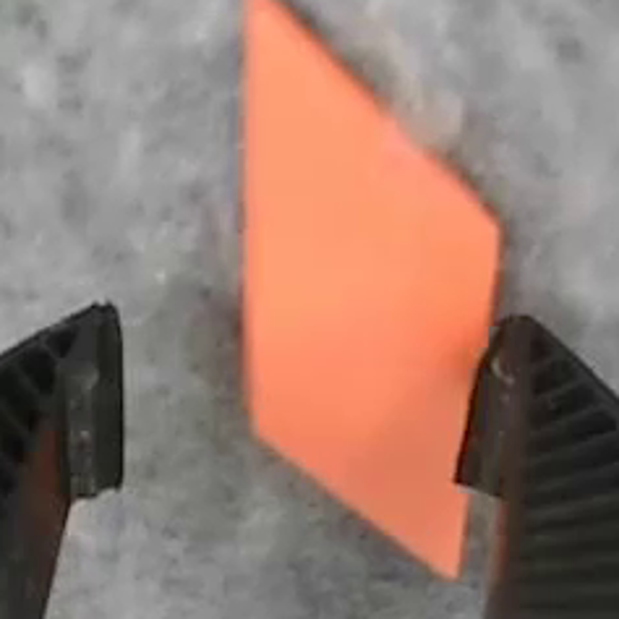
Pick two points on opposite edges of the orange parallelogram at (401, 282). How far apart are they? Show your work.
Physical size ≈ 2.7 cm
Endpoints: (241, 282), (500, 282)
Size in pixels = 500 - 241 = 259 px
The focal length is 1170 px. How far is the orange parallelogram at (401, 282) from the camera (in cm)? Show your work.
Depth = focal length * physical size / size in pixels = 1170 * 2.7 / 259 = 12.2 cm
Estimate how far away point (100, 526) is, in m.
0.148
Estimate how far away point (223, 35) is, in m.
0.117
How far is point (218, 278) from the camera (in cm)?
13.0
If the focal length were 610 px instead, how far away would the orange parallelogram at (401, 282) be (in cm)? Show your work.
Depth = focal length * physical size / size in pixels = 610 * 2.7 / 259 = 6.4 cm
